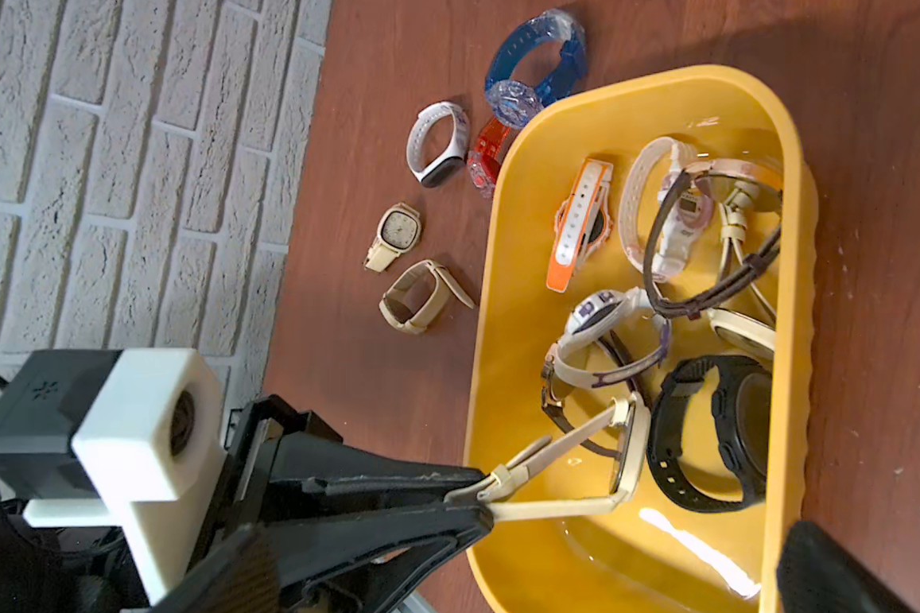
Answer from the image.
What's the horizontal offset of the yellow tray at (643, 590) from the tool tip in this view?
Options: left 5.4 cm | right 5.4 cm
right 5.4 cm
What's the sideways correction so the jaws line up with the round black watch at (743, 394)?
Options: right 8.7 cm | left 8.7 cm
right 8.7 cm
Based on the wrist camera, what up or down move of the end effector aligns it with the yellow tray?
Options: up 17.5 cm | down 17.5 cm
down 17.5 cm
With 20 cm more along my pointing direction, would I still be short of the round black watch at (743, 394)?
Options: No | Yes
No
Robot, how far forward along the approach axis is the yellow tray from your fingertips?
Options: 10.9 cm | 28.6 cm | 17.7 cm
10.9 cm
